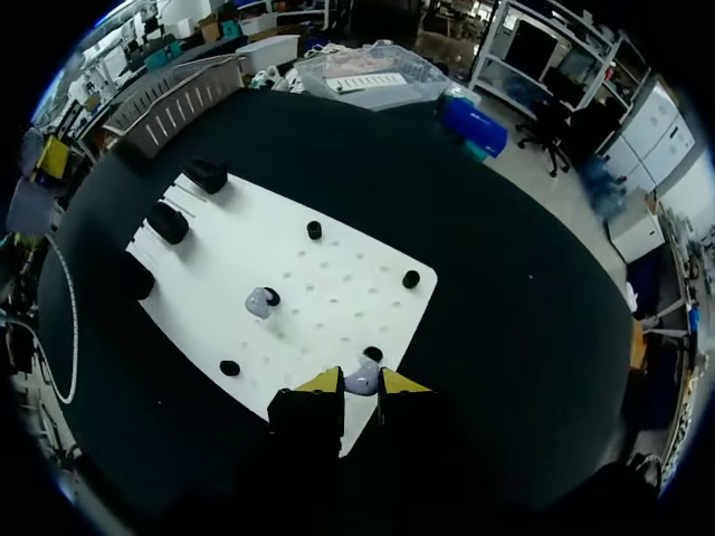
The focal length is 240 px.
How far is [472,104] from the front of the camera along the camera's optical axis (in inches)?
34.62

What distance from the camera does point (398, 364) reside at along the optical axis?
0.15 metres

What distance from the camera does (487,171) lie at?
0.23m

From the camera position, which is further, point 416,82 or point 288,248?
point 416,82

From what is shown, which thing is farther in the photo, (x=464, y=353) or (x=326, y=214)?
(x=326, y=214)

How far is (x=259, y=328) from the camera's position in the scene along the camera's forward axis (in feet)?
0.50

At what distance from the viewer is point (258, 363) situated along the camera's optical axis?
14.5 centimetres

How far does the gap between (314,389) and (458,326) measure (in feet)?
0.41

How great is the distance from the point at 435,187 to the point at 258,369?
0.733 feet

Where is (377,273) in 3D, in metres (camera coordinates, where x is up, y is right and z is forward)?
(0.005, 0.011, 0.172)

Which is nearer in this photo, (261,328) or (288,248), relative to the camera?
(261,328)

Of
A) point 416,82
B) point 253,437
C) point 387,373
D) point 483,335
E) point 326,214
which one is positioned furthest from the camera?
point 416,82

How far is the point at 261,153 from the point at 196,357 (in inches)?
8.48

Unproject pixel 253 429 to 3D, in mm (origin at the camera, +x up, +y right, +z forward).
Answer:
(-109, -80, 133)

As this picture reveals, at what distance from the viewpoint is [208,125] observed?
24.2cm

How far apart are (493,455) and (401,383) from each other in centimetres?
14.4

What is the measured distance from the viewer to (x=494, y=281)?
0.19 meters

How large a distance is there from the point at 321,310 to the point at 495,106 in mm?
2892

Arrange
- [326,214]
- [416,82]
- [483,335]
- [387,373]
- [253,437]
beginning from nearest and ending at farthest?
1. [387,373]
2. [253,437]
3. [483,335]
4. [326,214]
5. [416,82]

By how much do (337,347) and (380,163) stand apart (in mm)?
181

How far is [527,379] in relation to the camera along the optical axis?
15.8 cm

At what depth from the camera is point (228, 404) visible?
13.7 centimetres

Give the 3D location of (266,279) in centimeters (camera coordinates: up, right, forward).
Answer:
(0.0, -7.1, 16.4)
